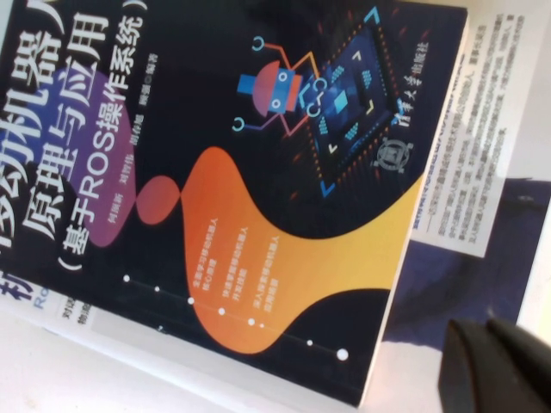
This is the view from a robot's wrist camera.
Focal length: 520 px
Tell me the distance between the camera and the spot at [366, 335].
=> About 8.8 inches
Estimate the camera's range to the spot at [300, 125].
=> About 9.4 inches
How far apart are the spot at [535, 333] and the spot at [274, 114] in real space, point to point?
=> About 5.8 inches
